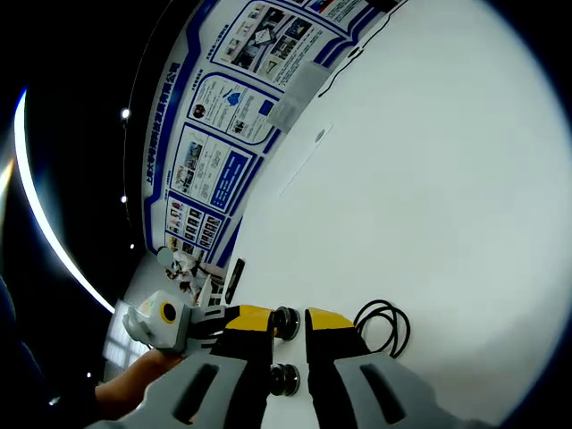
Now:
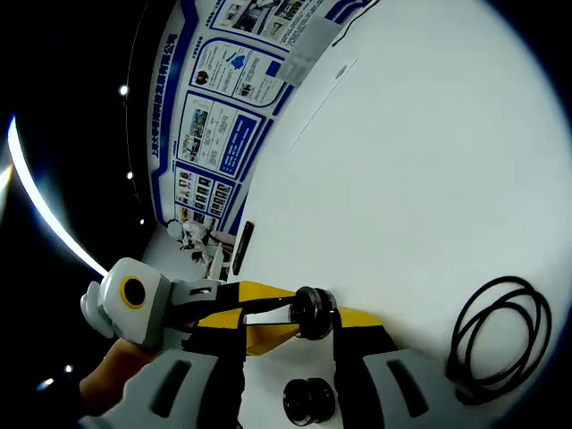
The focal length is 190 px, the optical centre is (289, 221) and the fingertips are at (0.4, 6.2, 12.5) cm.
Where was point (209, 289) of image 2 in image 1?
[219, 311]
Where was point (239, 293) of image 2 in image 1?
[240, 313]
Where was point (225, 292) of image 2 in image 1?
[230, 313]
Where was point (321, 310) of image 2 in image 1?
[290, 320]
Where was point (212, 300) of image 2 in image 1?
[222, 318]
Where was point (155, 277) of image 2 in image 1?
[181, 303]
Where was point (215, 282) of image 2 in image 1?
[222, 306]
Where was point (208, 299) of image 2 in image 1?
[219, 317]
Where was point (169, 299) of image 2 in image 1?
[190, 319]
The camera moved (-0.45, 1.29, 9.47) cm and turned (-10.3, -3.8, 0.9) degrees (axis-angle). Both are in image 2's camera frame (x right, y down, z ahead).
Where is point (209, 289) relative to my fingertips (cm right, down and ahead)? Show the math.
In image 1: (219, 311)
Lens distortion: too large to triangulate
Estimated depth ≈ 15.8 cm
Right of the camera ≈ -7.5 cm
Down from the camera ≈ 6.3 cm
Offset = (right, down, depth) - fingertips = (-7.5, 6.3, 15.8) - (0.4, 6.2, 12.5) = (-7.9, 0.1, 3.3) cm
Would closing now pinch that exact spot? no
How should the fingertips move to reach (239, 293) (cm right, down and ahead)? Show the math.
In image 1: (240, 313)
Lens distortion: too large to triangulate
Estimated depth ≈ 14.5 cm
Right of the camera ≈ -4.1 cm
Down from the camera ≈ 5.9 cm
Offset = (right, down, depth) - fingertips = (-4.1, 5.9, 14.5) - (0.4, 6.2, 12.5) = (-4.5, -0.3, 2.0) cm
Would closing now pinch that exact spot? no
